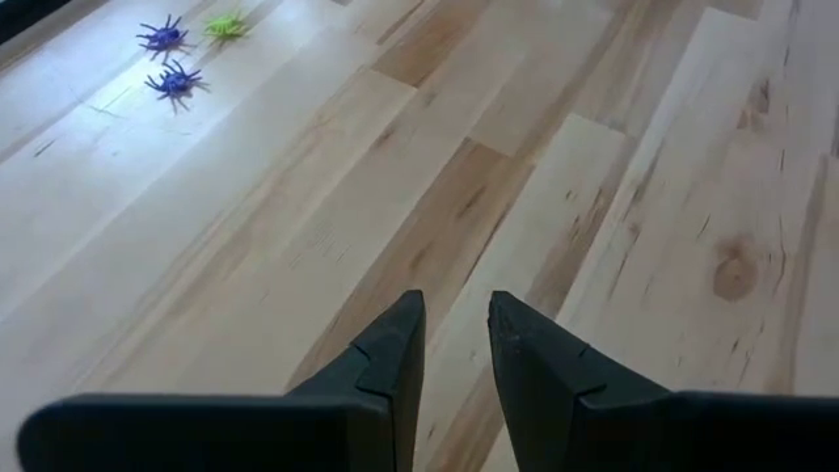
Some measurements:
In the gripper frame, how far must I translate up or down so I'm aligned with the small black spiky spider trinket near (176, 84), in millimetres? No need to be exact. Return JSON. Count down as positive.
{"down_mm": -57}
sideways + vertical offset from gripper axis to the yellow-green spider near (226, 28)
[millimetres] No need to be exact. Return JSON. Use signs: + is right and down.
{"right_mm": -150, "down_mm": -94}
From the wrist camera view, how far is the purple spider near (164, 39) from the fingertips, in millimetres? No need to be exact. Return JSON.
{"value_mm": 308}
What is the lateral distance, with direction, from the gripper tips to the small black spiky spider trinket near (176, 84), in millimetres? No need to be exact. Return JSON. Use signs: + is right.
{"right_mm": -170}
